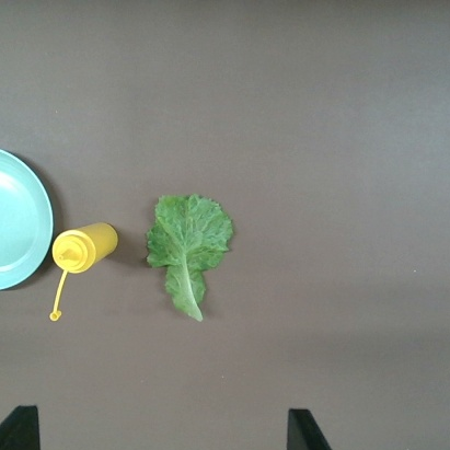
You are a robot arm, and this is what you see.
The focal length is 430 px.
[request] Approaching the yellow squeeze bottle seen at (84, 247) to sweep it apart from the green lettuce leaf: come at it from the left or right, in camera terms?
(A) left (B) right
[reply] (B)
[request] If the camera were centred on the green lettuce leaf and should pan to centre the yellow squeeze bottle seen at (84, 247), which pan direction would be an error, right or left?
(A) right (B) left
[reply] (A)
